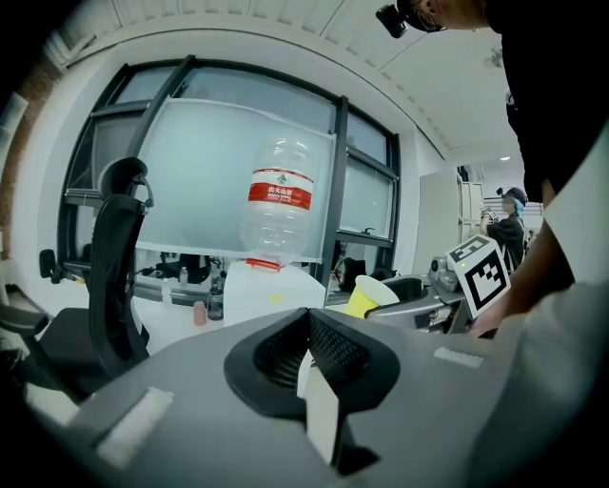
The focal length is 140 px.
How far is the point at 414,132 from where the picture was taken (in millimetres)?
1259

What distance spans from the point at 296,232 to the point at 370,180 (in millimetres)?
1312

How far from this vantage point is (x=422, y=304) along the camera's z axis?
5.36 inches

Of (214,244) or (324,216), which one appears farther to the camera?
(324,216)

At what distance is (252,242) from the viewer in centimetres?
40.0

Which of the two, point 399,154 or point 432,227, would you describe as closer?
point 432,227

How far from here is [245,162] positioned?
0.905 meters

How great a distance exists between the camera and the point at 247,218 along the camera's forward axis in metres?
0.401

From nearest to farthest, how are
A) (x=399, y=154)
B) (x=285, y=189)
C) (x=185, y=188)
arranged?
1. (x=285, y=189)
2. (x=185, y=188)
3. (x=399, y=154)

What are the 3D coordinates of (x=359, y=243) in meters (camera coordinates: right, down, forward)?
(0.474, 0.005, 1.261)

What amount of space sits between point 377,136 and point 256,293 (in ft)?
6.763

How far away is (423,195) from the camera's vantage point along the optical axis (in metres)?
1.226

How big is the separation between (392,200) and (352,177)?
0.635m

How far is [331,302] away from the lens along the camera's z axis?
1275 millimetres

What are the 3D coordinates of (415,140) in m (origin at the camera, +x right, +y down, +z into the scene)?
(1.301, -1.231, 1.264)

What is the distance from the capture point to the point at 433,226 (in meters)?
1.128

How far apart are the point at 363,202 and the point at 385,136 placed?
1.100 meters

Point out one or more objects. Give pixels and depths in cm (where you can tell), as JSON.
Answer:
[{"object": "cup", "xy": [370, 294]}, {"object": "dispenser", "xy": [265, 291], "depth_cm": 32.8}]
